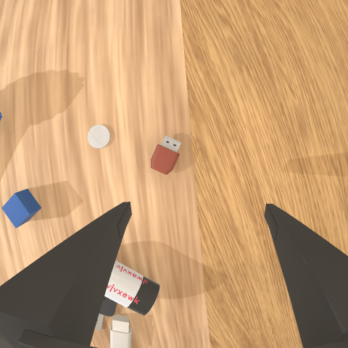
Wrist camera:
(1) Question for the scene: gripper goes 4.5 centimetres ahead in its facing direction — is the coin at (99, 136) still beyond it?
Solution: yes
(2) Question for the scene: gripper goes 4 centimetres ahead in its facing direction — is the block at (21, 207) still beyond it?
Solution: no
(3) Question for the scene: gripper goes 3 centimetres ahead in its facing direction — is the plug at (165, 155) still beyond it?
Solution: yes
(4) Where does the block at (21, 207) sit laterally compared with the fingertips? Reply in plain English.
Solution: The left/right gap between the gripper fingers and the block at (21, 207) measures 149 millimetres left.
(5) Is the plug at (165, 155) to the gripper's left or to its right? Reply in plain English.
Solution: For alignment with the plug at (165, 155), the direction of travel is left.
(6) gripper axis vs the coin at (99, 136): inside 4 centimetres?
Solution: no
